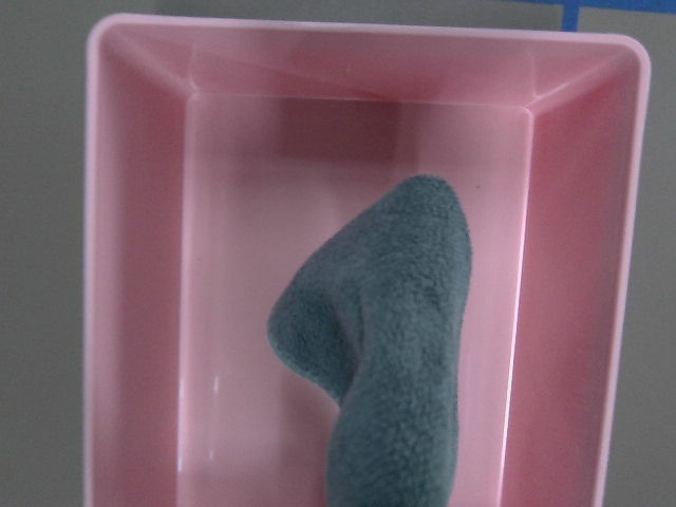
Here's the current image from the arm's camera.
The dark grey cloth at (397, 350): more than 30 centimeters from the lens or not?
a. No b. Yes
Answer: a. No
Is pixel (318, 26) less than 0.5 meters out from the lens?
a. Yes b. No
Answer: a. Yes
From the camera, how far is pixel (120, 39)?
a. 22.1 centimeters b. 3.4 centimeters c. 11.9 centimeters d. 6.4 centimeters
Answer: a. 22.1 centimeters
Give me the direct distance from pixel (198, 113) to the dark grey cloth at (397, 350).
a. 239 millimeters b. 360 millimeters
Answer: a. 239 millimeters
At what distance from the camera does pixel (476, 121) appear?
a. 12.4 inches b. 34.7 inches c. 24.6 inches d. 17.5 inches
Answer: a. 12.4 inches
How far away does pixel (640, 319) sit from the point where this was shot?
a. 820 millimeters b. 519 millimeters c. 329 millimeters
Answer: c. 329 millimeters
